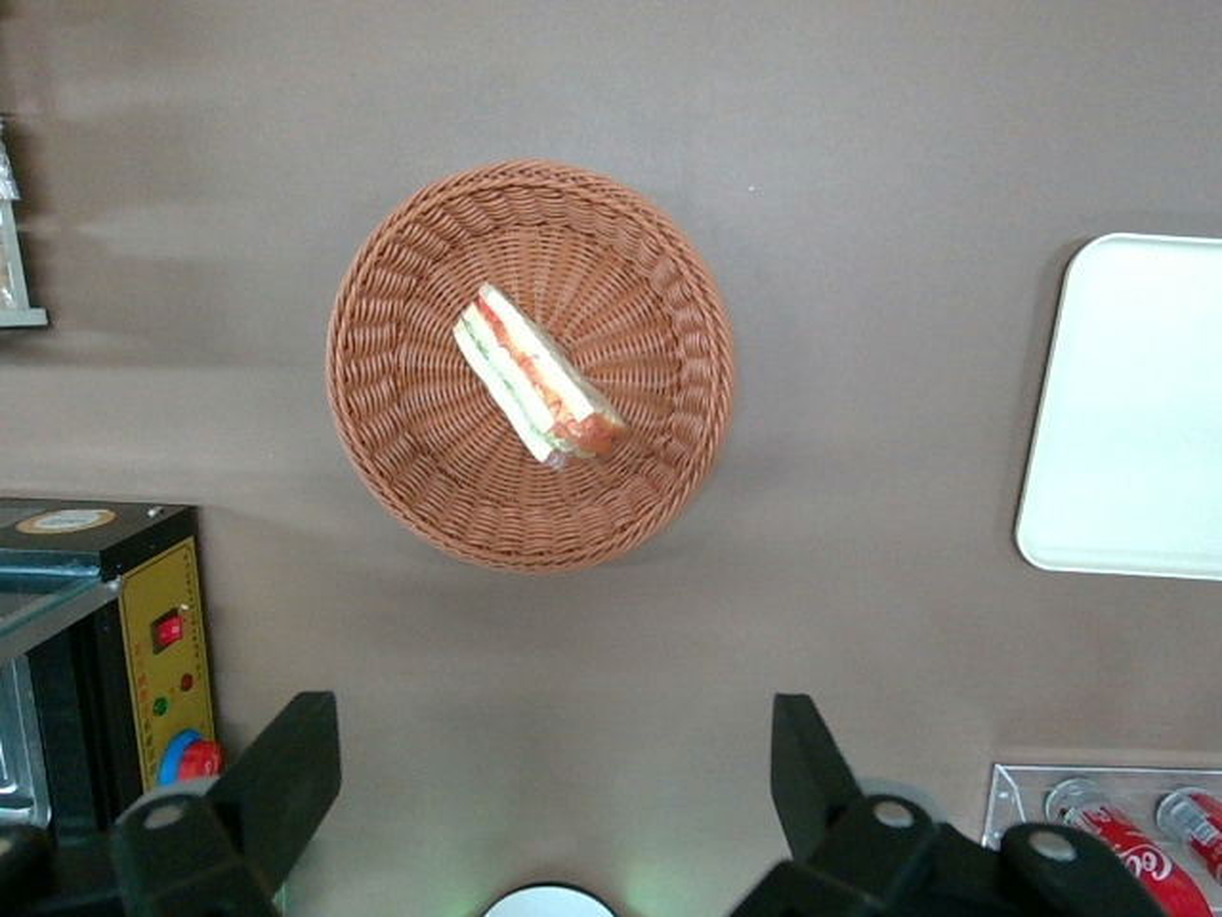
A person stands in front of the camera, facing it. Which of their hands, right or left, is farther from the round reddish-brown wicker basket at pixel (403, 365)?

left

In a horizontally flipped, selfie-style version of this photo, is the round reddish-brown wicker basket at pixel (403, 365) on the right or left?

right

